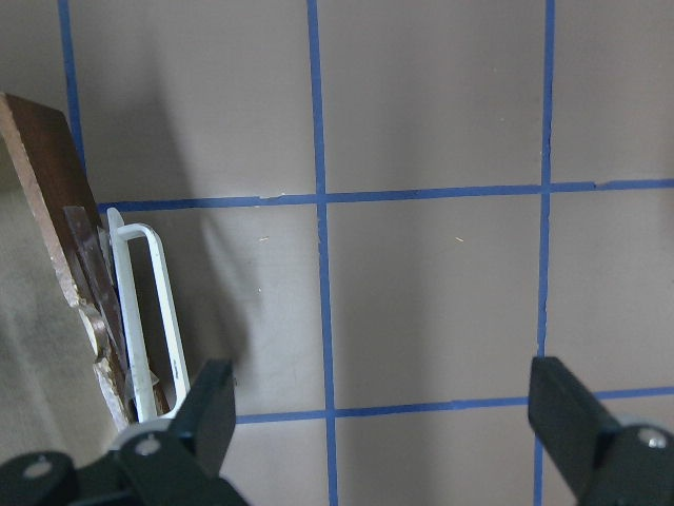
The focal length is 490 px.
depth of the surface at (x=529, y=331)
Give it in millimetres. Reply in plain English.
The distance between the lens and the surface at (x=529, y=331) is 539mm.
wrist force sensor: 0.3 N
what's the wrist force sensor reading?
0.3 N
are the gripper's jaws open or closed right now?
wide open
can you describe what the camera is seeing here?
it's a view down onto a flat grey-beige surface marked into a grid with blue lines. on the left there's a dark brown wooden piece with chipped, rough edges and a white bar-shaped handle next to it. two black gripper fingers poke in from the bottom corners.
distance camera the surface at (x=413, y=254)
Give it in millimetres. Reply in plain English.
In camera coordinates, the surface at (x=413, y=254) has a depth of 518mm.
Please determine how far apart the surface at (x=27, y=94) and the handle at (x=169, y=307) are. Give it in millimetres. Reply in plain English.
The actual distance between the surface at (x=27, y=94) and the handle at (x=169, y=307) is close to 251mm.
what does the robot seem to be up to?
maybe reaching for the white handle, but it's hard to be sure
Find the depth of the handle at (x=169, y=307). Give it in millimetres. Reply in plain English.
From the lens, the handle at (x=169, y=307) is about 437mm away.
